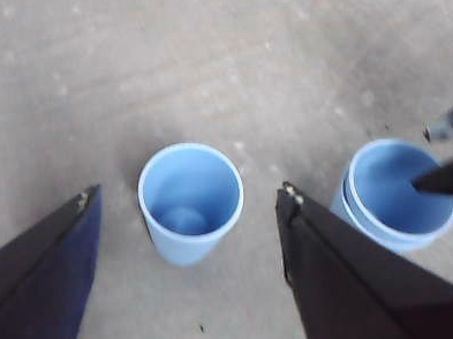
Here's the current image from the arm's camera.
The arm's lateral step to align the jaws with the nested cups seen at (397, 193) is 7.0 inches right.
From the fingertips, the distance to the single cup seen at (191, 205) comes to 15.3 inches.
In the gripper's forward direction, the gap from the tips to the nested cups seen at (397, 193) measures 11.6 inches.
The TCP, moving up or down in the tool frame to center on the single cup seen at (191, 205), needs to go 8.1 inches down.
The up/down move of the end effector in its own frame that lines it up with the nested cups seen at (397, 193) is 6.7 inches down.
